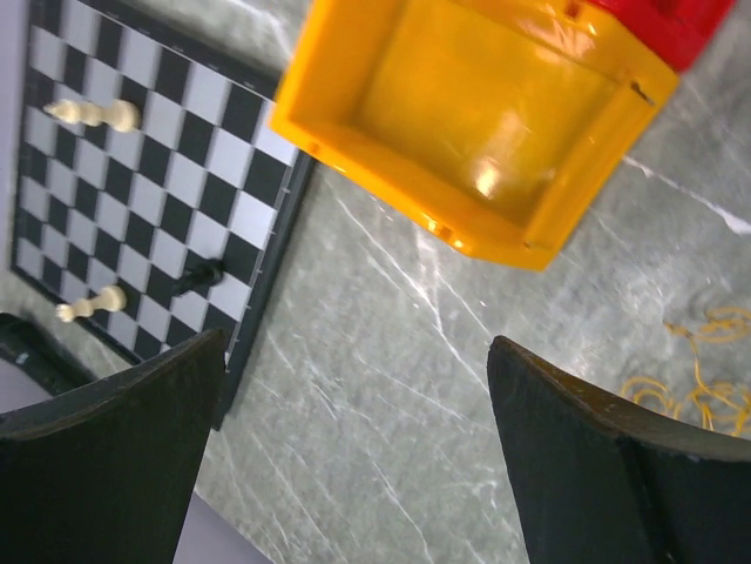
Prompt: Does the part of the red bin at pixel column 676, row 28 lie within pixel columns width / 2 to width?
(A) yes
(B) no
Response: A

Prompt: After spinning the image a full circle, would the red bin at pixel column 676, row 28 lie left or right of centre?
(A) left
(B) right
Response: B

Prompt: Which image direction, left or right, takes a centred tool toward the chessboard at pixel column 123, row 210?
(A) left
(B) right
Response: A

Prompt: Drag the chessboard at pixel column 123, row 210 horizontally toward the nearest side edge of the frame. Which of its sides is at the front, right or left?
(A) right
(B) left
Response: B

